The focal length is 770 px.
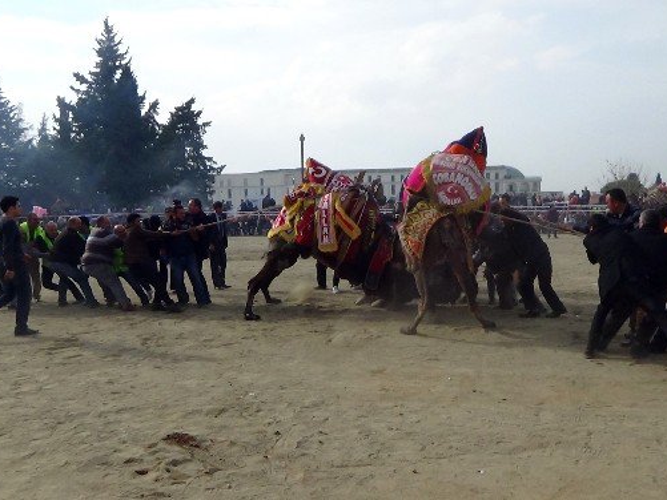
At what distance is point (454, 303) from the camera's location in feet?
39.5

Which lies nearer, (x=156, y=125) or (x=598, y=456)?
(x=598, y=456)

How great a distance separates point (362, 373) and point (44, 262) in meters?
7.72

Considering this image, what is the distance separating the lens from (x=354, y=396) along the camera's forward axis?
7080mm

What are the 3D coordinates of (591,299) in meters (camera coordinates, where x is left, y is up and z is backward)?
(-4.25, -0.82, -12.59)

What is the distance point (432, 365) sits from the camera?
27.0 ft

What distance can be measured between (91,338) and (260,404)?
4.29 m

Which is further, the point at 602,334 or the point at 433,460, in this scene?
the point at 602,334

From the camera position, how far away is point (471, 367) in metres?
8.10

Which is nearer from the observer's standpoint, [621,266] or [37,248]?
[621,266]

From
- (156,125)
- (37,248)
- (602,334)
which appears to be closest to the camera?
(602,334)

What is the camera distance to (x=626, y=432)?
5.88 meters

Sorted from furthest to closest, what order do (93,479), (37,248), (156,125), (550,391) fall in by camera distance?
(156,125), (37,248), (550,391), (93,479)

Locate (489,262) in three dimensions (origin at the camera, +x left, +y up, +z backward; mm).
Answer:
(-2301, -187, -11326)

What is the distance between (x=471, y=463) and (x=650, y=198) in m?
6.00

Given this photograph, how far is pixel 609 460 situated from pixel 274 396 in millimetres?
3074

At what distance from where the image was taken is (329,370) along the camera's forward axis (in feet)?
26.8

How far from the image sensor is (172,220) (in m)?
12.8

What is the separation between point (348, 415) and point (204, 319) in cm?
551

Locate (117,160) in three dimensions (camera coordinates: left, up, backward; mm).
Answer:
(11124, 4637, -39785)

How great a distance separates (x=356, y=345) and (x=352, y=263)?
8.09ft

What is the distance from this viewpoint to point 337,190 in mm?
11609

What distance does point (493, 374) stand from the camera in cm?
782
